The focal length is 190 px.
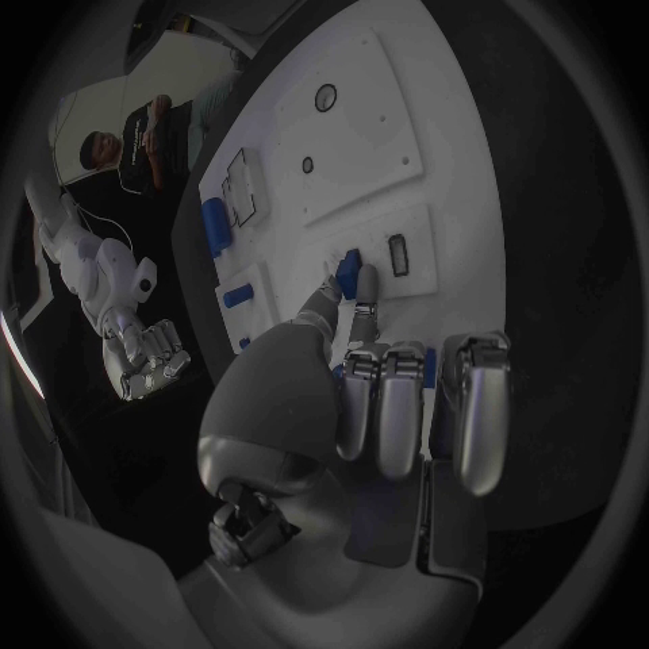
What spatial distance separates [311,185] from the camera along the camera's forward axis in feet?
0.46

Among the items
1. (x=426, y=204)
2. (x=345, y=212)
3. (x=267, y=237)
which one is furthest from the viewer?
(x=267, y=237)

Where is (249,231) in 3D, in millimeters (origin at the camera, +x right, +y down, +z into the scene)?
(-99, -97, 209)

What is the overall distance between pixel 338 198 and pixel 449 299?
10.4 centimetres

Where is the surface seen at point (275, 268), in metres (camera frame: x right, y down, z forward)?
(-0.060, -0.054, 0.202)

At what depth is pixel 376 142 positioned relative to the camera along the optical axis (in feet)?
0.33

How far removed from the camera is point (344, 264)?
0.13 m

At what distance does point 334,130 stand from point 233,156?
0.540 feet

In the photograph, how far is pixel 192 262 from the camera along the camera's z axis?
36.1 cm

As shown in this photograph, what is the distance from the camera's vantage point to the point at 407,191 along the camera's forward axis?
10.8 centimetres

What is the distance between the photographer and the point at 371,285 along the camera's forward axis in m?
0.12

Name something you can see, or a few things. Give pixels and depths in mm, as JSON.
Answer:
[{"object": "small blue peg", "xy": [349, 273], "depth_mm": 123}]

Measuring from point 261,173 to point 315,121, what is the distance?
3.24 inches

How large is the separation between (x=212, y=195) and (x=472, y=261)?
341mm

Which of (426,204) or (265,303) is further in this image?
(265,303)

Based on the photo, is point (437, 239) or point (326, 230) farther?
point (326, 230)

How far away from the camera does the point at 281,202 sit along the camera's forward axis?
169 millimetres

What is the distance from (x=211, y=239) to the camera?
0.21 meters
